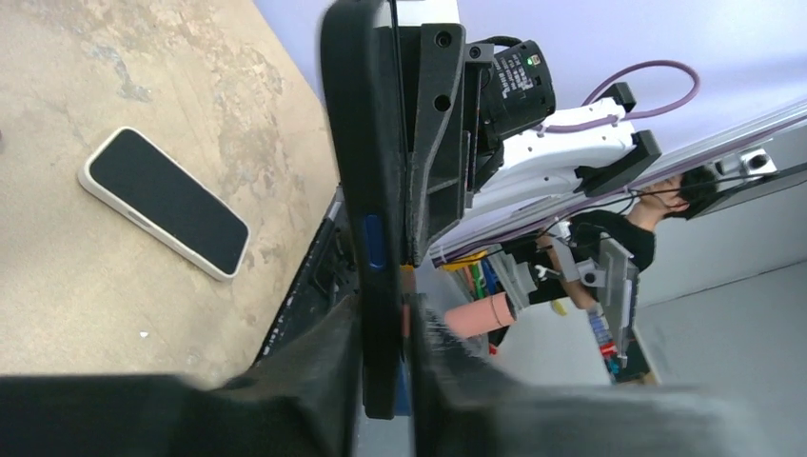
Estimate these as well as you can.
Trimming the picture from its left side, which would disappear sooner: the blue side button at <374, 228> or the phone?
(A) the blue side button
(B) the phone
B
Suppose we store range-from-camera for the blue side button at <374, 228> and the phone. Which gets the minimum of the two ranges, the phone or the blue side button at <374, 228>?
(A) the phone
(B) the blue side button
B
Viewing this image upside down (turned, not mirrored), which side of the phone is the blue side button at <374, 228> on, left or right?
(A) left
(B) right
A
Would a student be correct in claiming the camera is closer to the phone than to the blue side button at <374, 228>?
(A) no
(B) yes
A
